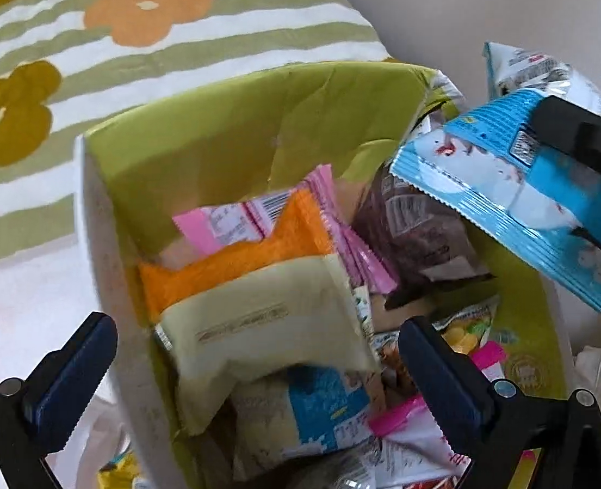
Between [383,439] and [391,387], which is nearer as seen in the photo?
[383,439]

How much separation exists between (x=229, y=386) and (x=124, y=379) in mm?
55

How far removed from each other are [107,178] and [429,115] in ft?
0.690

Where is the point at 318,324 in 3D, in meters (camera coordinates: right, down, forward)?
(0.009, 0.036, 0.149)

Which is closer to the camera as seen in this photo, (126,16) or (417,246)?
(417,246)

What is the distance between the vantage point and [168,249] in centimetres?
23.5

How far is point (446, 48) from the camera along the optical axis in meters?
0.669

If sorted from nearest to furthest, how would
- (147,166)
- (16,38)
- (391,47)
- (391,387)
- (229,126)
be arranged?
(147,166), (229,126), (391,387), (16,38), (391,47)

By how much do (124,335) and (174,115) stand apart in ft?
0.374

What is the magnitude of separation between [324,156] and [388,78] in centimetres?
8.2

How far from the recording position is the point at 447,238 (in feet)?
0.629

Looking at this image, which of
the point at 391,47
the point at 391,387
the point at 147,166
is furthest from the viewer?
the point at 391,47

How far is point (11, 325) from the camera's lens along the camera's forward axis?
0.189 m

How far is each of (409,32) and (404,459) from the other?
93.1cm

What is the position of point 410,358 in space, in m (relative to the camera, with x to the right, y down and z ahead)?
(0.038, 0.039, 0.105)

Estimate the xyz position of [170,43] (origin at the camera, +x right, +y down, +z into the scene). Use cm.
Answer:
(-24.2, -38.8, 52.5)

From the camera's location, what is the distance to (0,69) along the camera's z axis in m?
0.399

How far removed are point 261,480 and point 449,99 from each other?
0.307 meters

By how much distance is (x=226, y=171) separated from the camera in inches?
8.45

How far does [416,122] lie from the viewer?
243 millimetres

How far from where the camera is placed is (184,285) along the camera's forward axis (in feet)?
0.509

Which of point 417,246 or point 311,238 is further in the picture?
point 417,246

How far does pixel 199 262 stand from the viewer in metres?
0.161
